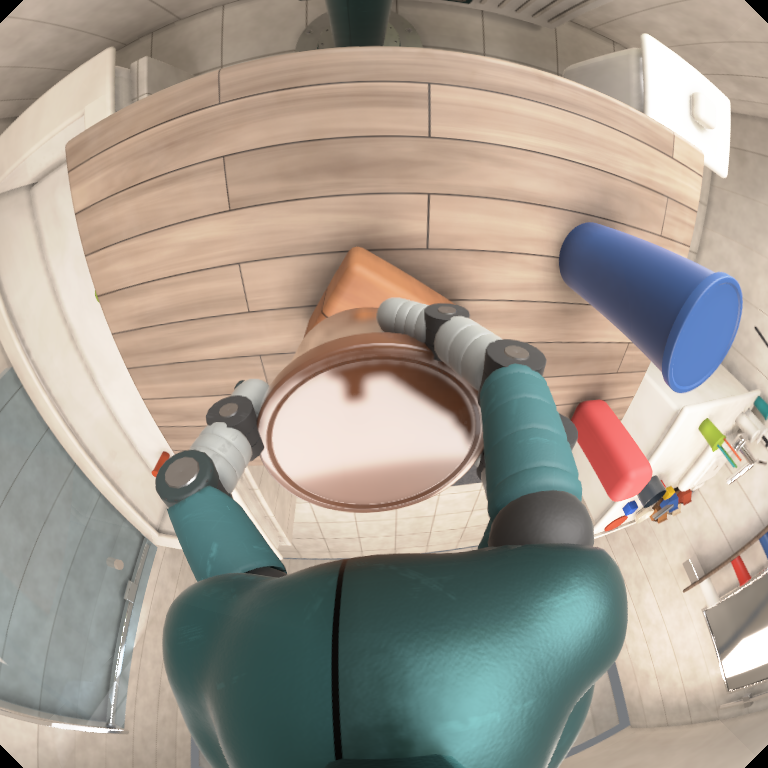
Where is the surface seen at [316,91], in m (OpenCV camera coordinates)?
(-0.063, -0.273, 0.202)

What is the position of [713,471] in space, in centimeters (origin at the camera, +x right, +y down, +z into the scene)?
(187.3, 49.7, 105.2)

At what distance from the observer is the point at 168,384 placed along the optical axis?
1.281ft

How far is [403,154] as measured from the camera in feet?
0.82

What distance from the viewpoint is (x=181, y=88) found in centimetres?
17.1

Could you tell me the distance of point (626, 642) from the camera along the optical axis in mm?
1588

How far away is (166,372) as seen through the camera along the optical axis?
0.38 m

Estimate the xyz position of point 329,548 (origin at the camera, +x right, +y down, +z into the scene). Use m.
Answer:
(-0.567, 1.712, 2.969)

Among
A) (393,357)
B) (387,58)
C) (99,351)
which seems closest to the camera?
(393,357)

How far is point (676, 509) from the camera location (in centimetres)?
116.9

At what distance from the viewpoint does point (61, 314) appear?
1044 millimetres

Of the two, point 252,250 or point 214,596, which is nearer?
point 214,596

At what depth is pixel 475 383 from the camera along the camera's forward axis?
9.0cm

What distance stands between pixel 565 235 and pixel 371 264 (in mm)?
238

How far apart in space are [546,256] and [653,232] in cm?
19.2

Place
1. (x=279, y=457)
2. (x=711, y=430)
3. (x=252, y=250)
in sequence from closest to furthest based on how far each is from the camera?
(x=279, y=457) → (x=252, y=250) → (x=711, y=430)

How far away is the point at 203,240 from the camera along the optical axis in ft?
0.92

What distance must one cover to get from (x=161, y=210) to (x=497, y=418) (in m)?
0.38

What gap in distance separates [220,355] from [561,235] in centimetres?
44.5

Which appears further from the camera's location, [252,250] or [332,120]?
[252,250]

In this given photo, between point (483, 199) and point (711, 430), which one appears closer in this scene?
point (483, 199)

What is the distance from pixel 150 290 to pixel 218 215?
134 mm

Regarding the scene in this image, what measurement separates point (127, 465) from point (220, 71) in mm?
2260
